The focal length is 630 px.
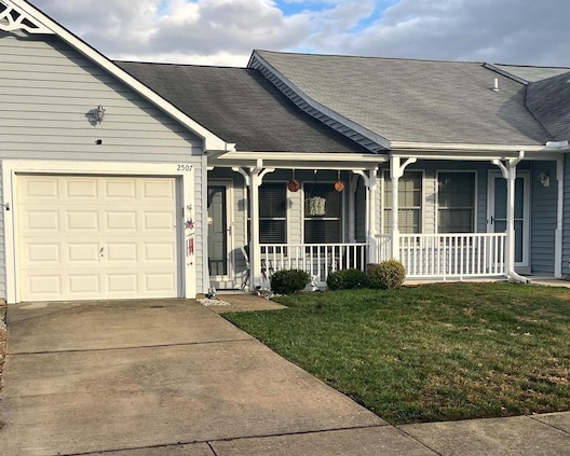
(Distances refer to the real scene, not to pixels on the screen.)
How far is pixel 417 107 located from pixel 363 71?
2.87 meters

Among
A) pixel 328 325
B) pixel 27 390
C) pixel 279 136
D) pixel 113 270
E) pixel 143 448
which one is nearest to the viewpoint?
pixel 143 448

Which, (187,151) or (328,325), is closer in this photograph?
(328,325)

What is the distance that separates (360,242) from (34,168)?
704 centimetres

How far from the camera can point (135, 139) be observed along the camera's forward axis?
10575 mm

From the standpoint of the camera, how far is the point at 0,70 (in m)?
9.96

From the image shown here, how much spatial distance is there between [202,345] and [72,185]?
4546 mm

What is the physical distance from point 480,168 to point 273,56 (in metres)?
6.54

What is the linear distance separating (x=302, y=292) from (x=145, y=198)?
11.6ft

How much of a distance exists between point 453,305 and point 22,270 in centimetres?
707

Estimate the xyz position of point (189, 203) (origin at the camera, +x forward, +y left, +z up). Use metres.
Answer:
(10.90, 1.66, 0.43)

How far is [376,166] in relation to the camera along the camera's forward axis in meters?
13.0

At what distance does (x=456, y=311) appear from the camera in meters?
9.82

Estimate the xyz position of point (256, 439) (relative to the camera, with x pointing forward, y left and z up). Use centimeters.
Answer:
(453, 20, -151)

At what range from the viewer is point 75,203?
34.4 ft

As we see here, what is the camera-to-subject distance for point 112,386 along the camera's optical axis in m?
5.77

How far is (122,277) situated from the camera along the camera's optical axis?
10.8m

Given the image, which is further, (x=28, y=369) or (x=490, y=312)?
(x=490, y=312)

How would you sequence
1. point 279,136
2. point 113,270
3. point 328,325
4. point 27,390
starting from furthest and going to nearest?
point 279,136 → point 113,270 → point 328,325 → point 27,390

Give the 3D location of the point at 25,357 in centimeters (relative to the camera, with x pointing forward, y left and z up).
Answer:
(676, 279, -139)

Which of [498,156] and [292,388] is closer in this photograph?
[292,388]

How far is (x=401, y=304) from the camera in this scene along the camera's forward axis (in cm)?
1035

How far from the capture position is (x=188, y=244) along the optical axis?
10.9 metres
